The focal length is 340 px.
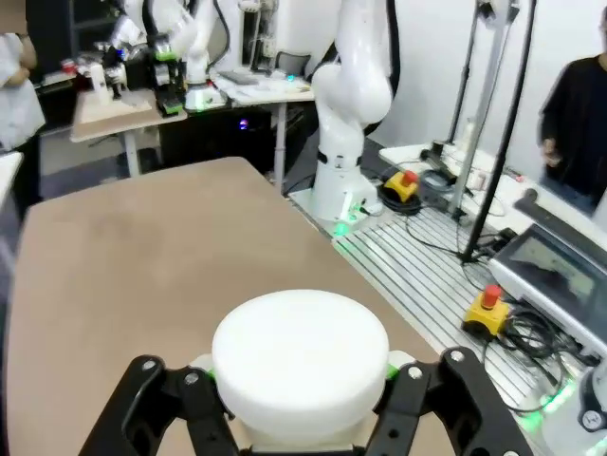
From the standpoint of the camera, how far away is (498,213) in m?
0.96

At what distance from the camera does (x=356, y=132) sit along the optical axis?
810 millimetres

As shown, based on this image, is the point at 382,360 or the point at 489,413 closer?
the point at 489,413

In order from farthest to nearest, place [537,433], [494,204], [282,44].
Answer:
[282,44], [494,204], [537,433]

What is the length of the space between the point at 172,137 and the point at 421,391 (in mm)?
2177

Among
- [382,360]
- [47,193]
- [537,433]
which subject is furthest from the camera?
[47,193]

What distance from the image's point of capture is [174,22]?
0.54 m

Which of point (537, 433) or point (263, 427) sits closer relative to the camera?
point (263, 427)

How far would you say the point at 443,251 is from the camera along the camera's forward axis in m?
0.86

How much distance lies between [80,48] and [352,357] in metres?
4.68

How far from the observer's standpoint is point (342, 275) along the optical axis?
566mm

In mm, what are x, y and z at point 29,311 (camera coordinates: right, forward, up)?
(-444, 424, -125)

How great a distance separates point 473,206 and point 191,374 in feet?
3.46

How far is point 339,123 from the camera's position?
0.80 metres

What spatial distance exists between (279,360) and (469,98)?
2.80 metres

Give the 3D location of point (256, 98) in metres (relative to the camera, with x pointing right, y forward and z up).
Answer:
(-0.251, 1.781, 0.746)

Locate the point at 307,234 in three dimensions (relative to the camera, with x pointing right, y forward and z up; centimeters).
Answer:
(1.1, 64.8, 0.0)

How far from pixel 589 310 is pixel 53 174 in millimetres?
3694

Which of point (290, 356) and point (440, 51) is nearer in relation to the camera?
point (290, 356)

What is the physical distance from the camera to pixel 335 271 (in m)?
0.57

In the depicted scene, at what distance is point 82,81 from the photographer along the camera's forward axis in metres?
2.89

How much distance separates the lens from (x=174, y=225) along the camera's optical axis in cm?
64.3

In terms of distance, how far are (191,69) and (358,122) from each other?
1.29m
